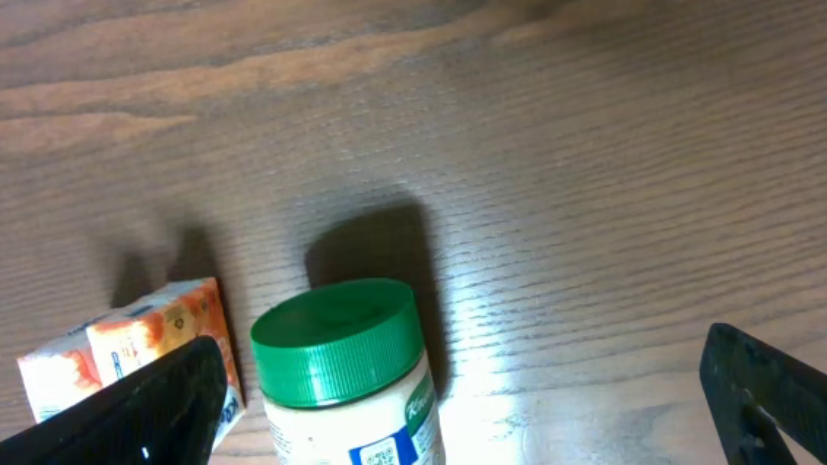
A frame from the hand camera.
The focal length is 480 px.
- To get my fingers lined up with the green-lidded jar at (x=338, y=345), which way and how far do I move sideways? Tell me briefly.
- Close to 1.5 inches left.
- Work out how far the green-lidded jar at (x=338, y=345) is from the camera's viewpoint. Tell me briefly.
- 6.2 inches, roughly.
